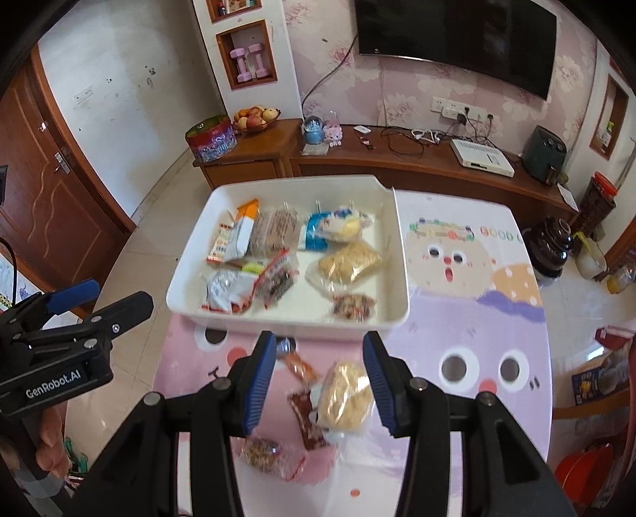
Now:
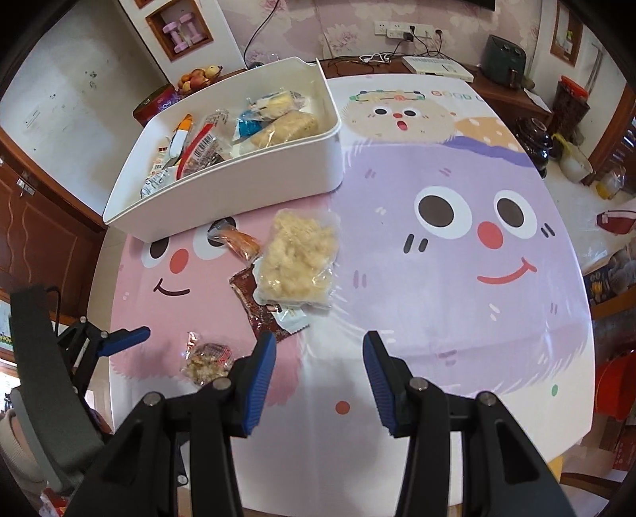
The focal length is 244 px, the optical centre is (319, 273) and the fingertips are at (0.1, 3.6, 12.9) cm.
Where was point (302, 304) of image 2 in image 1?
[345, 431]
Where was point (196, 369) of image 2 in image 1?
[254, 458]
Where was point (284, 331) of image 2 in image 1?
[326, 442]
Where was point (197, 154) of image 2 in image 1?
[270, 272]
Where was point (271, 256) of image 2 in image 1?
[329, 396]
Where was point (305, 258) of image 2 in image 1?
[354, 401]
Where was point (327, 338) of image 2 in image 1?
[354, 450]
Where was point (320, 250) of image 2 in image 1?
[366, 397]
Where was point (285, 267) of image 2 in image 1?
[338, 406]
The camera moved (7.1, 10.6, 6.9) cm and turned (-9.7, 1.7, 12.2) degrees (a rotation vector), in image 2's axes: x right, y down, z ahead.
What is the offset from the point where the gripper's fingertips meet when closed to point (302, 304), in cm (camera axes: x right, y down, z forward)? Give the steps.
In image 1: (345, 431)
Lens distortion: too large to triangulate
Depth by eye ≈ 20.1 cm
Right of the camera = (x - centre x) × depth / focal length = (302 - 319) × 20.1 / 244 = -1.4 cm
Down from the camera = (y - centre y) × depth / focal length = (304 - 273) × 20.1 / 244 = 2.6 cm
Offset = (right, down, depth) - fingertips = (-1.4, 2.6, 20.1) - (0.1, 3.6, 12.9) = (-1.5, -1.0, 7.2) cm
Would closing now pinch that exact spot? no
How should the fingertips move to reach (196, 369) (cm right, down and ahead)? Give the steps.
In image 1: (254, 458)
Lens distortion: too large to triangulate
Depth by eye ≈ 19.0 cm
Right of the camera ≈ -11.2 cm
Down from the camera ≈ 8.8 cm
Offset = (right, down, depth) - fingertips = (-11.2, 8.8, 19.0) - (0.1, 3.6, 12.9) = (-11.3, 5.2, 6.1) cm
Would closing now pinch that exact spot? no
